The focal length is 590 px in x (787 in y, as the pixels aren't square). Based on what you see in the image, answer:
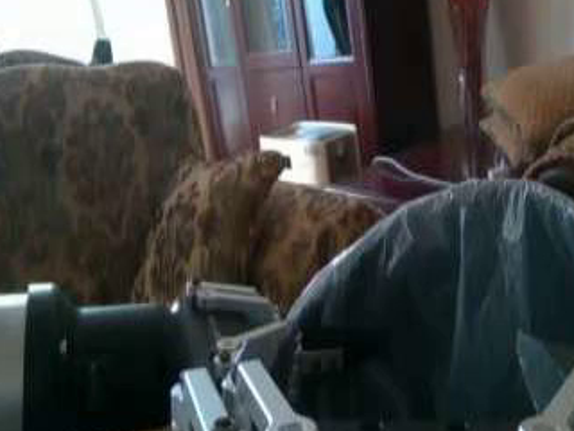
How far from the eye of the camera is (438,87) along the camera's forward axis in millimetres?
2801

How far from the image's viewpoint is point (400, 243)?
0.326 metres

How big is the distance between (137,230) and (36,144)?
29.8 cm

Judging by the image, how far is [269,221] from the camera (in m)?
1.412

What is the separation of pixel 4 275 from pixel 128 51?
240.7 centimetres

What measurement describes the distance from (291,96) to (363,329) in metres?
2.771

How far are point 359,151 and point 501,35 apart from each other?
0.740m

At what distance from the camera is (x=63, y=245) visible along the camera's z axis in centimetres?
157.4

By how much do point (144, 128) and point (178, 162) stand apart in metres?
0.118

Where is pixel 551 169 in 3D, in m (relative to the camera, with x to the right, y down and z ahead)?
(0.637, -0.082, 1.329)

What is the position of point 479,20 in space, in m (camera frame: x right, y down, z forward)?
(0.800, -0.606, 2.304)

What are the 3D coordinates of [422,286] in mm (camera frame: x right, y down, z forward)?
(77, 30, 324)

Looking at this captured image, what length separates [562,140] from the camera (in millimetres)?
1537

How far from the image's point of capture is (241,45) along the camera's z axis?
10.996ft

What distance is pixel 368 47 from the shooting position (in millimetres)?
2523

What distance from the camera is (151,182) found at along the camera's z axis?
1.709m

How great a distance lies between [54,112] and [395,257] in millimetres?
1436

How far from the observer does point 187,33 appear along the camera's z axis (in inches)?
148.01
